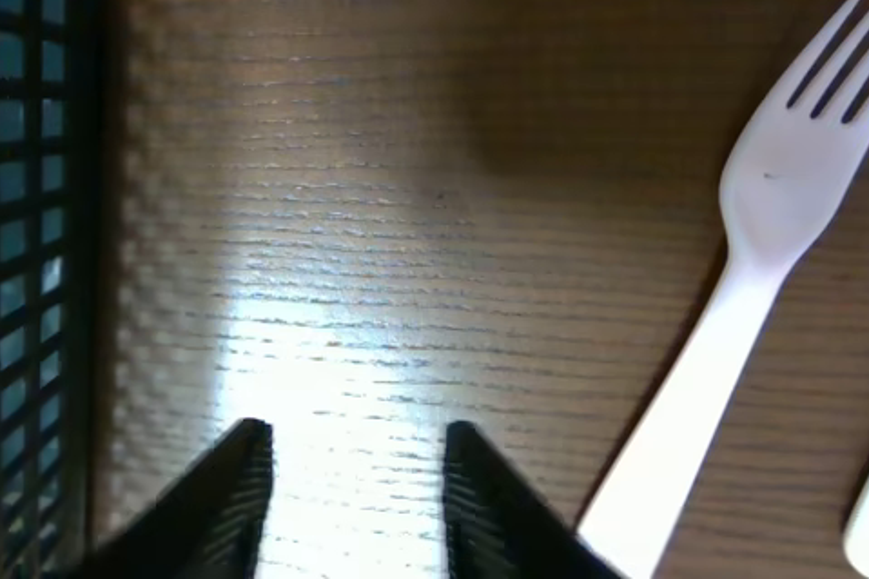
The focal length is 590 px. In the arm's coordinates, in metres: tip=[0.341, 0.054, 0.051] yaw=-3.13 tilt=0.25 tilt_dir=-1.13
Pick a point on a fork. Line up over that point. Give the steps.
Fork: pixel (791, 164)
Spot straight below the gripper: (380, 333)
Error right in the picture ≈ 0.095 m
Error up in the picture ≈ 0.046 m
Picture right, in the arm's axes = (cos(yaw), sin(yaw)) = (cos(-3.13), sin(-3.13)) = (-1.000, -0.012)
Picture up, in the arm's axes = (-sin(yaw), cos(yaw)) = (0.012, -1.000)
Move = error right × picture right + error up × picture up = 0.095 × (-1.000, -0.012) + 0.046 × (0.012, -1.000) = (-0.094, -0.047) m
Target = tip + move = (0.341, 0.054) + (-0.094, -0.047) = (0.247, 0.007) m
Length of the move = √((-0.094)² + (-0.047)²) = 0.105 m
Lined up before the move (within 0.02 m)? 0.105 ≥ 0.02, so no
